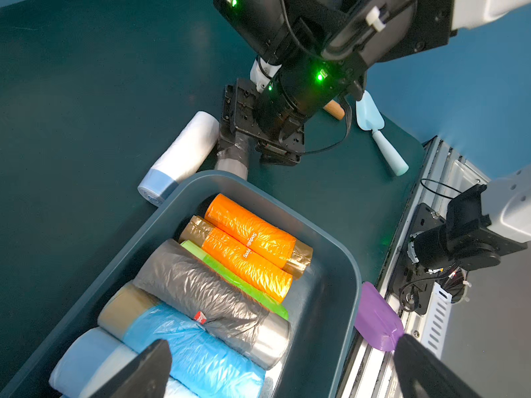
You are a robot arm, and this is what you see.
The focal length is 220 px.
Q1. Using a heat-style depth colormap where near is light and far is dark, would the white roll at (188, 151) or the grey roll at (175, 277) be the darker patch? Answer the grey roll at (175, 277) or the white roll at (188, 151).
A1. The white roll

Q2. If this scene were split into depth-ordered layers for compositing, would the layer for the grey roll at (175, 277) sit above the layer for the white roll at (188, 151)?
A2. Yes

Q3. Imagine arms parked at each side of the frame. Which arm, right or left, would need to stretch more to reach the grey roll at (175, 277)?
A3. Right

